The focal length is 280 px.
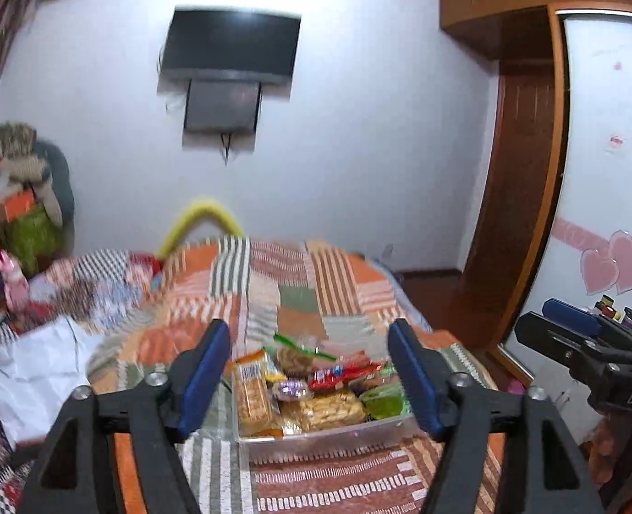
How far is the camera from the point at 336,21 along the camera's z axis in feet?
4.188

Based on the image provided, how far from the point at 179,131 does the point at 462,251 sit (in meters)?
2.418

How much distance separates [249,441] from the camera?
9.54 inches

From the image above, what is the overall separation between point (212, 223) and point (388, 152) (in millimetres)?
1218

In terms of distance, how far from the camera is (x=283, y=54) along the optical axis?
1.243m

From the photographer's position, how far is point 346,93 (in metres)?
1.504

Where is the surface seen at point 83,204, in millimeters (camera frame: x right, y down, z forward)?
(-1388, -307, 1237)

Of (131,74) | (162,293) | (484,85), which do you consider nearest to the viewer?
(162,293)

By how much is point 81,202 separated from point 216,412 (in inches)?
64.36

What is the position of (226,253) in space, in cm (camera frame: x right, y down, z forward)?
(-25.8, -1.0, 78.6)

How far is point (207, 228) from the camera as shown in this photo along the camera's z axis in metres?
1.558

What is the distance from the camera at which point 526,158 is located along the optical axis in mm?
1597

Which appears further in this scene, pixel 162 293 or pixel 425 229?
pixel 425 229

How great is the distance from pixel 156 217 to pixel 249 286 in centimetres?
112.1

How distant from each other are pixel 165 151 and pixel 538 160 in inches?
97.58

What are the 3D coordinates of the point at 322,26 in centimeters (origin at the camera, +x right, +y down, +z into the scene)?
(4.9, -138.2, 127.4)

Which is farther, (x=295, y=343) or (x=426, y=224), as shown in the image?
(x=426, y=224)

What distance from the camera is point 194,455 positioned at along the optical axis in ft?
0.857

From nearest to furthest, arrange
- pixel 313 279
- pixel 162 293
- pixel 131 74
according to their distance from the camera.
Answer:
1. pixel 162 293
2. pixel 313 279
3. pixel 131 74

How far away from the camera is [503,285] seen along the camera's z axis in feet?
6.083

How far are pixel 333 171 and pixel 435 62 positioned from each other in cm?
118.6

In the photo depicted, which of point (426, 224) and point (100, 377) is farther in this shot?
point (426, 224)

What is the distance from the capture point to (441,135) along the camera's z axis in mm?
1822
